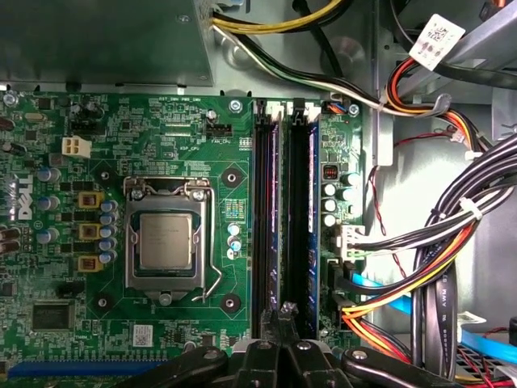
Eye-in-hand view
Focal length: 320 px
Judging by the image, how wide do you think the CPU socket located at 165,246 is? [inches]
Answer:
1.9in
What's the range from the camera to the motherboard located at 122,122? [inches]
Answer:
7.5in
The CPU socket located at 165,246 is how far from the motherboard located at 122,122? [inches]
Answer:
3.1in
